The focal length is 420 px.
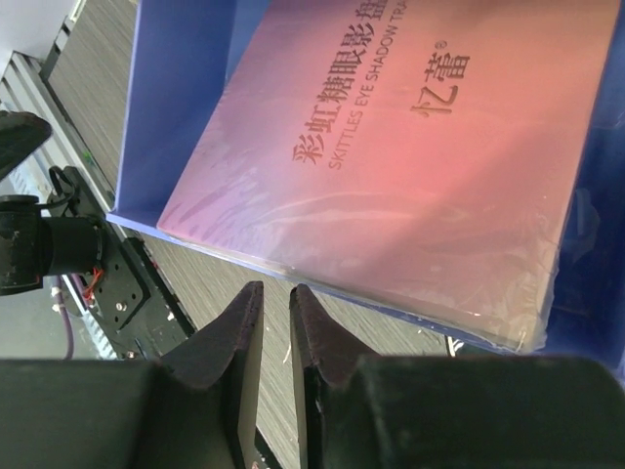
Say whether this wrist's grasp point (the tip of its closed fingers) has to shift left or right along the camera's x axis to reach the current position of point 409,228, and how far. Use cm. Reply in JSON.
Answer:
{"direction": "right", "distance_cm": 4.5}

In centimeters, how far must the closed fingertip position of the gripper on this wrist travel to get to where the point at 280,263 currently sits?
1.1

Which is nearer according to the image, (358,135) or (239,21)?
(358,135)

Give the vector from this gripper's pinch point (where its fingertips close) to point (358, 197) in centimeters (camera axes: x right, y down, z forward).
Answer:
(3.0, -3.3, 0.3)

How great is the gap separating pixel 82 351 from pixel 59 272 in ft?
0.407

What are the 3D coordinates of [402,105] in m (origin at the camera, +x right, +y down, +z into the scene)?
(0.033, -0.048, 0.161)

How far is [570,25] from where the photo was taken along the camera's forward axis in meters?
0.147

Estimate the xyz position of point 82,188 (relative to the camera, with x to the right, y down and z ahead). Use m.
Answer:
(-0.266, -0.054, 0.470)

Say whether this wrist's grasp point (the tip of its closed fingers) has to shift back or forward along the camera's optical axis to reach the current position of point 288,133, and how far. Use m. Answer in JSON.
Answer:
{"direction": "forward", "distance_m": 0.027}

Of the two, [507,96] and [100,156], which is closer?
[507,96]

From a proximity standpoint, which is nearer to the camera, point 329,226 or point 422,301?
point 422,301

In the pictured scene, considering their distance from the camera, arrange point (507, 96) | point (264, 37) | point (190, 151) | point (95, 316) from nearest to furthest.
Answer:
point (507, 96) < point (264, 37) < point (190, 151) < point (95, 316)

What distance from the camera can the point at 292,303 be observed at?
131 millimetres

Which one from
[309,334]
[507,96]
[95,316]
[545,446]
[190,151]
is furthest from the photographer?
[95,316]

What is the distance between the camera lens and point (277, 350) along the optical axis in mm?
354

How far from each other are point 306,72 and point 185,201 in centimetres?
7.8

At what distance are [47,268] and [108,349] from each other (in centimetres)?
11.8

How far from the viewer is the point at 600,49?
0.141m

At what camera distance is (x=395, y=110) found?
16.1cm

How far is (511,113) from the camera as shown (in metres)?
0.144

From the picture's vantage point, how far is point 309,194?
0.160 metres

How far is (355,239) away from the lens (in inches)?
5.74

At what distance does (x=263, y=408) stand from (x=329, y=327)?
0.297m

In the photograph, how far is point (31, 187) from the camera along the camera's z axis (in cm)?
52.7

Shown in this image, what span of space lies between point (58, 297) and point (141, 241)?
0.154 meters

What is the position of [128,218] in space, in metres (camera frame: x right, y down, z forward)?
(-0.096, -0.008, 0.213)
